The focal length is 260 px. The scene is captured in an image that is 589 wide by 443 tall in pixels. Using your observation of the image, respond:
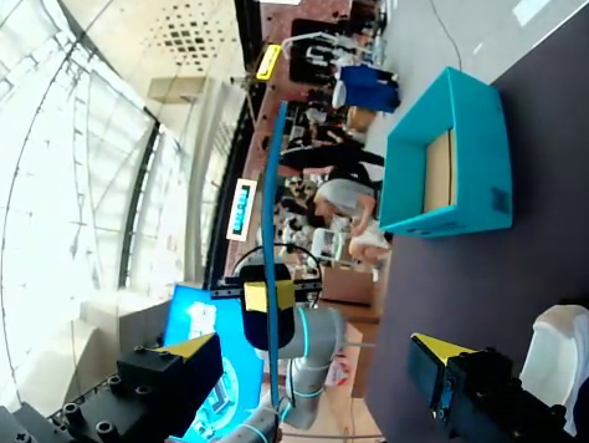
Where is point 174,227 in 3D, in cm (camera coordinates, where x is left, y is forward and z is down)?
(304.6, 616.4, 9.5)

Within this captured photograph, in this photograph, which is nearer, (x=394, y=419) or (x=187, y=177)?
(x=394, y=419)

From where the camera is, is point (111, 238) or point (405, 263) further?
point (111, 238)

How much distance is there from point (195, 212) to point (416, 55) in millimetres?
5897

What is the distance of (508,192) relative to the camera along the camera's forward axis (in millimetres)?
346

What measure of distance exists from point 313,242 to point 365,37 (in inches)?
172.94

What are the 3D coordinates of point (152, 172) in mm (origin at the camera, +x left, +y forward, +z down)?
(3578, 5822, -1281)

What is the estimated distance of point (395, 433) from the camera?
0.527 meters

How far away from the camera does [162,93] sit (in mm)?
5394

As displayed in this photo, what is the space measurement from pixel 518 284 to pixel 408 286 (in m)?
0.442

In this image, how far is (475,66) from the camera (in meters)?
1.393

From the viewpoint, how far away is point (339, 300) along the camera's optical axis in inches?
118.00

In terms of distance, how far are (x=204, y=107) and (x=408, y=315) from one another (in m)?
6.804

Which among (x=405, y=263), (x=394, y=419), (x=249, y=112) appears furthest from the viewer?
(x=249, y=112)

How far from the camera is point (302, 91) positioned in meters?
6.350

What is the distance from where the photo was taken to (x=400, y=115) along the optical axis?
304.2 cm

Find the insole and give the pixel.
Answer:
(564,360)

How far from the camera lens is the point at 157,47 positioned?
4545 mm
